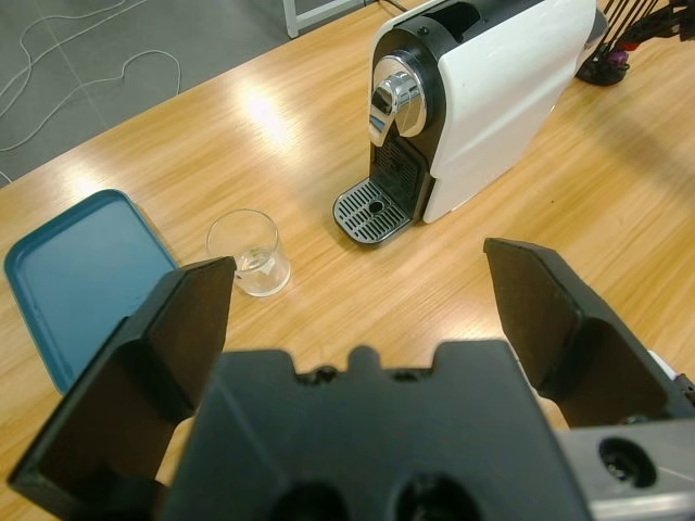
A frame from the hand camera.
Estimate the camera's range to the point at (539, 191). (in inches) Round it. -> The camera is 18 inches from the point at (539, 191).
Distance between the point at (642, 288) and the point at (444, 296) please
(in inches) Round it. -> Close to 10 inches.
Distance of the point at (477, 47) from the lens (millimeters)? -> About 238 millimeters.
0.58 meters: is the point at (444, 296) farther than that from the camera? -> No
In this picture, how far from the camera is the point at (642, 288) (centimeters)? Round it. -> Roughly 39 centimeters.
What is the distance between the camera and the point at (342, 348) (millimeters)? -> I'd say 365 millimeters.
